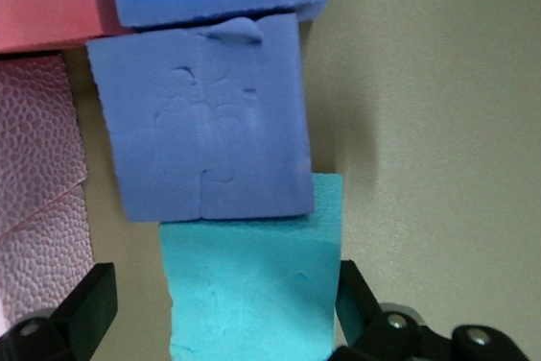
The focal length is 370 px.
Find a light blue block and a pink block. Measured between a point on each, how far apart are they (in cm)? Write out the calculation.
Light blue block: at (253, 284), depth ≈ 12.1 cm
Pink block: at (12, 152), depth ≈ 13.4 cm
Gap in the image plane ≈ 9.8 cm
Depth gap = 13.4 - 12.1 = 1.3 cm
Straight-line distance = sqrt(gap in the image plane^2 + depth gap^2) = sqrt(9.8^2 + 1.3^2) = 9.9 cm
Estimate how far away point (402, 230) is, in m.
0.175
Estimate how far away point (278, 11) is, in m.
0.101
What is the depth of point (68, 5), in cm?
10.5
